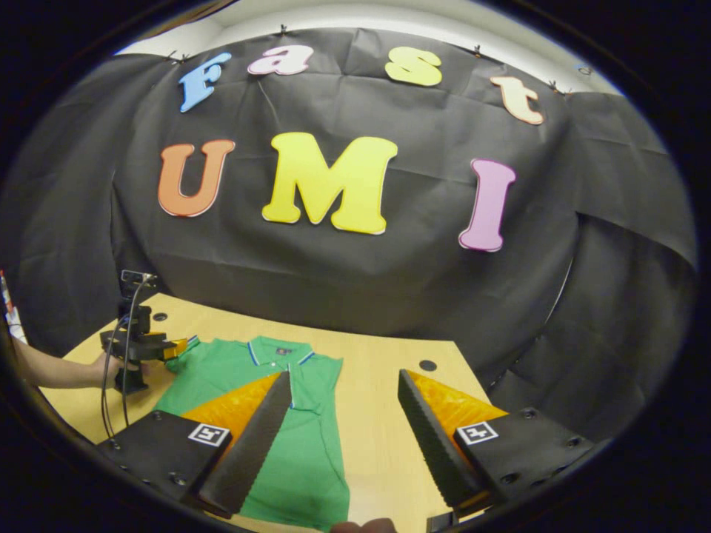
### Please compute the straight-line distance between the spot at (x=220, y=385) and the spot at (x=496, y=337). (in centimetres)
About 86.9 cm apart.

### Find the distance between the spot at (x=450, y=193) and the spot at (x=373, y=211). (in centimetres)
Around 23.2 cm, point to point.

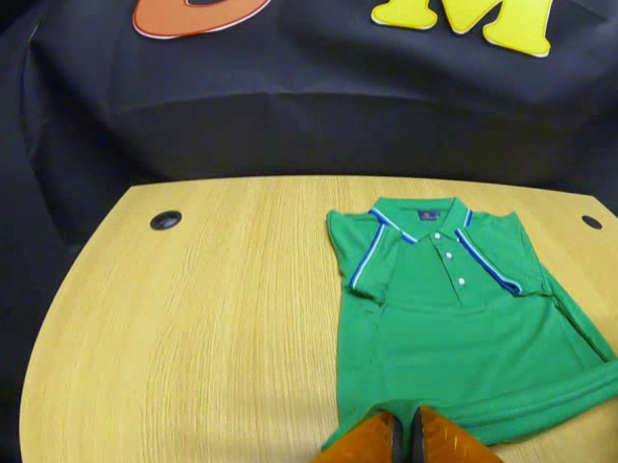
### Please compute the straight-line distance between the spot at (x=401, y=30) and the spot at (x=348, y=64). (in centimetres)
About 11.3 cm apart.

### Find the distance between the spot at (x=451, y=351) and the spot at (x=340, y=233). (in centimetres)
Around 23.5 cm, point to point.

